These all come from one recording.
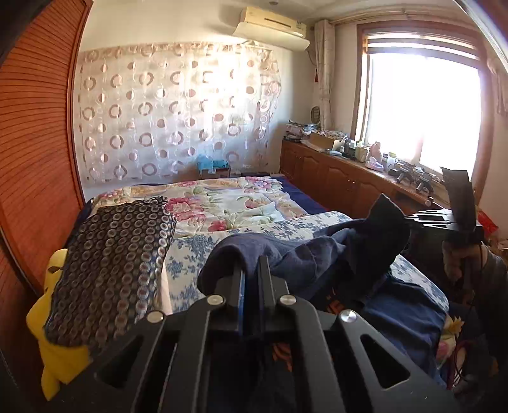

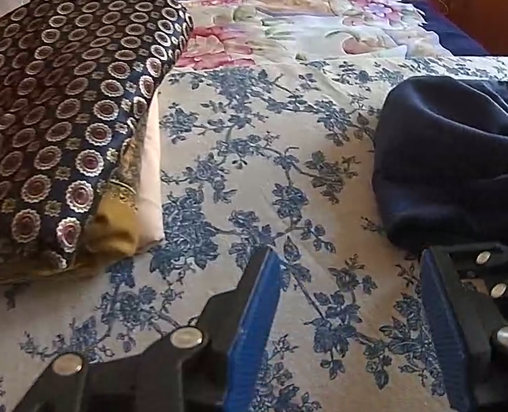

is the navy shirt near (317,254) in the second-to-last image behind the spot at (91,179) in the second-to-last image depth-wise no
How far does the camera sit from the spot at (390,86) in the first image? around 130.3 cm
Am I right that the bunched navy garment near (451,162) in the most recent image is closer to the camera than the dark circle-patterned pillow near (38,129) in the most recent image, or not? no
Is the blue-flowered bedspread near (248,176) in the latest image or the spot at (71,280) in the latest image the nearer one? the spot at (71,280) in the latest image
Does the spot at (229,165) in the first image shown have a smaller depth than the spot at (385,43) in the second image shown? no
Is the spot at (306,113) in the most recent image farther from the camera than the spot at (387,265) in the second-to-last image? yes
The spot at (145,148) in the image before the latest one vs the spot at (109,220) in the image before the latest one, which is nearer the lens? the spot at (109,220) in the image before the latest one
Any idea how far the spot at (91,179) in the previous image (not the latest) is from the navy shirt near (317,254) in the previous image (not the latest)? around 227.9 cm
